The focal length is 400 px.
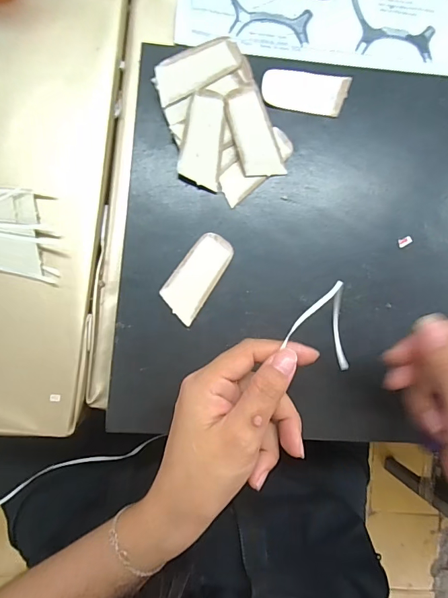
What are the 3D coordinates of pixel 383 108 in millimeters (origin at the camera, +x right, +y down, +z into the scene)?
(131, -157, 328)

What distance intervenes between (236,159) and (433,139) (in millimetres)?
165

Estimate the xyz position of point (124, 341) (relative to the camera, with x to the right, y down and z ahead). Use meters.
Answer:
(-0.076, 0.033, 0.303)

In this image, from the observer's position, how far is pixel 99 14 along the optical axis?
1.084 ft

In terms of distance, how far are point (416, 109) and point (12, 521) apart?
1.910 feet

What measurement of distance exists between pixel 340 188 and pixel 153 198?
0.150m

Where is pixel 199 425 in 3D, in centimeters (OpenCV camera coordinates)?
(-1.4, 7.0, 22.1)

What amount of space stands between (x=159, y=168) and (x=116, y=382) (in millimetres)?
168

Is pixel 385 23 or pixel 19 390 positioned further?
pixel 385 23

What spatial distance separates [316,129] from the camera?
0.322 metres

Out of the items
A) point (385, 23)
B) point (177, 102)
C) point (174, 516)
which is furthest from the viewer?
point (385, 23)

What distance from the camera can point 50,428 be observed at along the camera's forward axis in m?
0.307

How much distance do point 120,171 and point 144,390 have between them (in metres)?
0.183

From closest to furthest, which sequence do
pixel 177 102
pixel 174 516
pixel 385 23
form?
pixel 174 516 → pixel 177 102 → pixel 385 23

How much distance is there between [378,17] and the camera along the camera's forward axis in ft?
1.154

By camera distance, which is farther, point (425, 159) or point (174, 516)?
point (425, 159)

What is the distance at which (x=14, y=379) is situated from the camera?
0.313 meters

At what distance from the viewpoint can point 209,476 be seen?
216 mm

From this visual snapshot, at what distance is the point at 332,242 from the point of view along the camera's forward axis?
1.048ft

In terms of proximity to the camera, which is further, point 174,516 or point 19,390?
point 19,390

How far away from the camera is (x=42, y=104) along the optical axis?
327 millimetres

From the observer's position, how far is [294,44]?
1.133ft

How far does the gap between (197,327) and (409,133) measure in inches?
9.32
